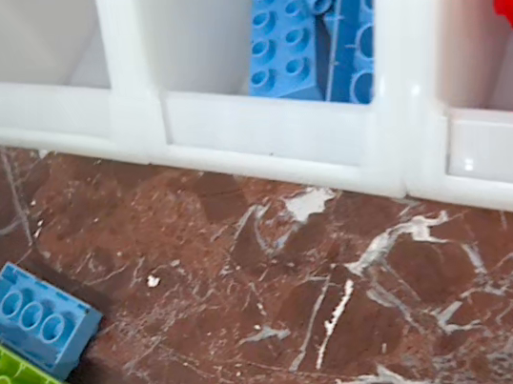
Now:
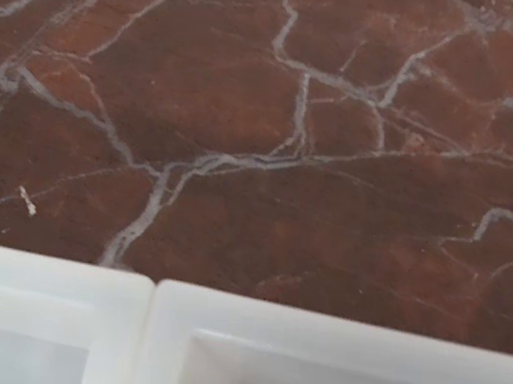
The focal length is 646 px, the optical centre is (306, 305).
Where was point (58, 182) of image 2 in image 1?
out of view
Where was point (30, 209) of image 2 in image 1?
out of view
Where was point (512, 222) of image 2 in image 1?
out of view
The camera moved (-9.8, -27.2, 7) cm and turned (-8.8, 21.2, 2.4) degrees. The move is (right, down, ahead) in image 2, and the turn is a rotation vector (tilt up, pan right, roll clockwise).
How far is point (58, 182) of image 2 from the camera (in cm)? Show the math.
Same point in image 1: out of view, so can't triangulate
Depth by eye ≈ 23.9 cm
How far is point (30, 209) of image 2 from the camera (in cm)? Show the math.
Same point in image 1: out of view, so can't triangulate
Depth by eye ≈ 23.7 cm
